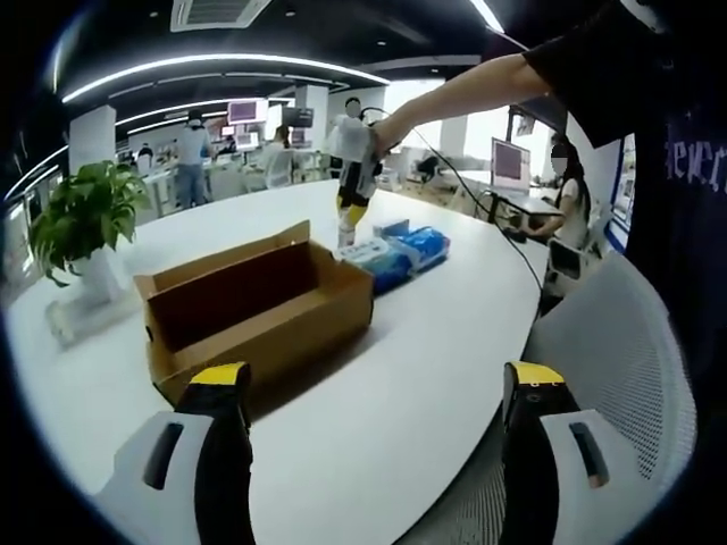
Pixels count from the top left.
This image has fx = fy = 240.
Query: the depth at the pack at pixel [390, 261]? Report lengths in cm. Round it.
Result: 43 cm
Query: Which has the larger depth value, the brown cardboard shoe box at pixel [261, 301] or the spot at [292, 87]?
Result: the spot at [292, 87]
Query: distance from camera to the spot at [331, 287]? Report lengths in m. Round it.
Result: 0.39 m
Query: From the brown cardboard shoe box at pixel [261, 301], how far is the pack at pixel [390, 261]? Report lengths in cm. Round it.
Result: 23 cm
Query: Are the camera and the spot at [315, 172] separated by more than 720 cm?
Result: no
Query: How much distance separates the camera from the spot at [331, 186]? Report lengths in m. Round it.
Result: 1.16 m
